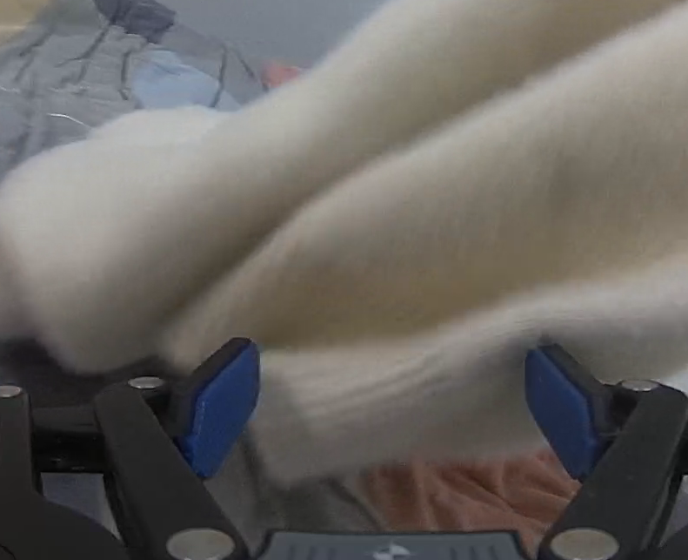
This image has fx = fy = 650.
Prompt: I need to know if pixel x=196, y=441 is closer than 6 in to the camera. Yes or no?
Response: yes

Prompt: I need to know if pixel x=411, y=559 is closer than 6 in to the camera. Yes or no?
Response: yes

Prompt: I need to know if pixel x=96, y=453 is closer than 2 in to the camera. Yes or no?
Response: no

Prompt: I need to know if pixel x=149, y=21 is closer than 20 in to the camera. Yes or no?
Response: no

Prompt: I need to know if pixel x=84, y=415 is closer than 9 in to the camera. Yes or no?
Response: yes

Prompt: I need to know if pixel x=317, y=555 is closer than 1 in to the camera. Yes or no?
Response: no

